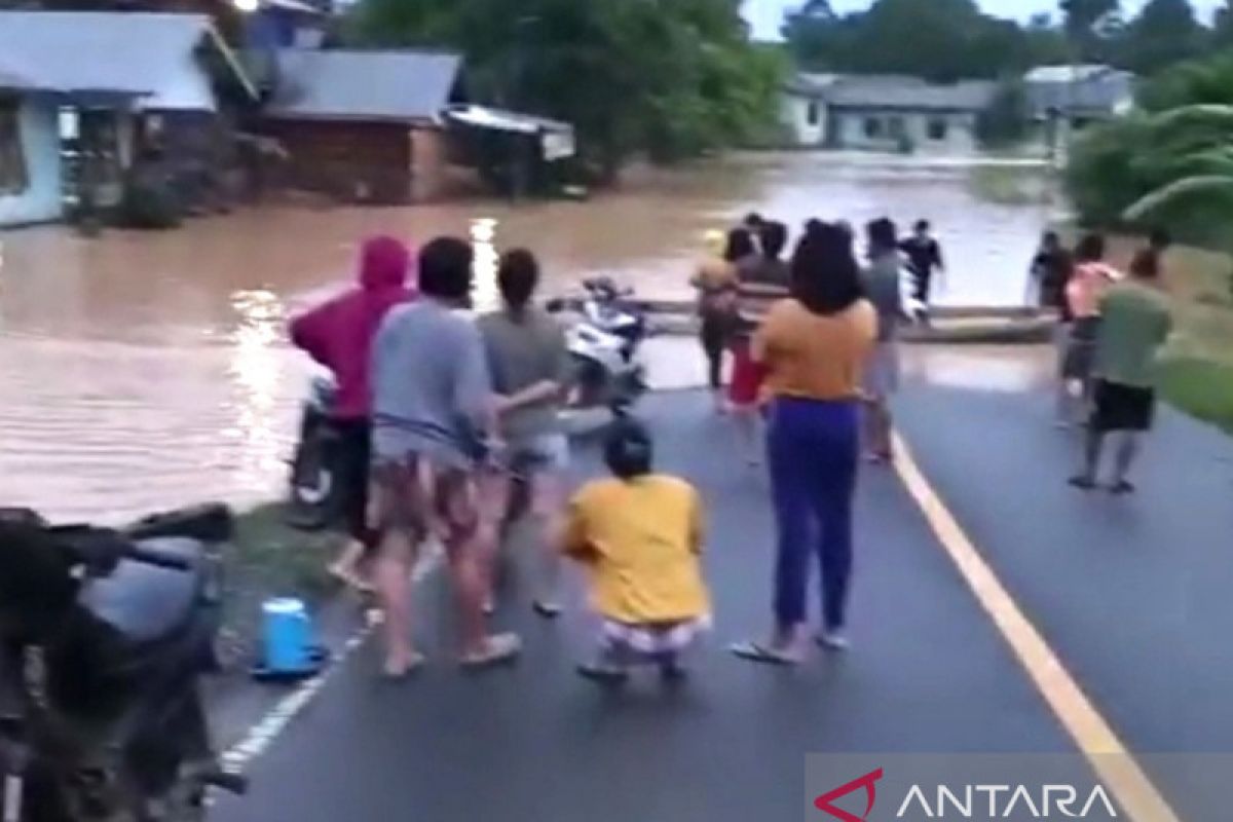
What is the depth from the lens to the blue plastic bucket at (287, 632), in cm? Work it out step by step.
Edges: (290, 596), (290, 678)
Actual size parallel to the image plane ≈ 29.3 cm
Size in pixels = 678 - 596 = 82 px
Focal length ≈ 2590 px
Distance from the camera = focal length * actual size / size in pixels = 2590 * 29.3 / 82 = 925.5 cm
